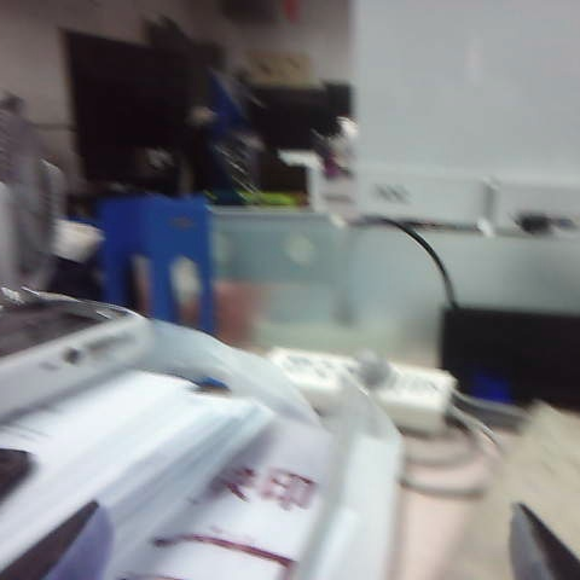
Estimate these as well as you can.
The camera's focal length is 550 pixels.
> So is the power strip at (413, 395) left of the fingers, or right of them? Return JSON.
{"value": "right"}
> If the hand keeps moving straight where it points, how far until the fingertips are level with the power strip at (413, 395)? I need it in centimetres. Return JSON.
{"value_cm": 34.2}
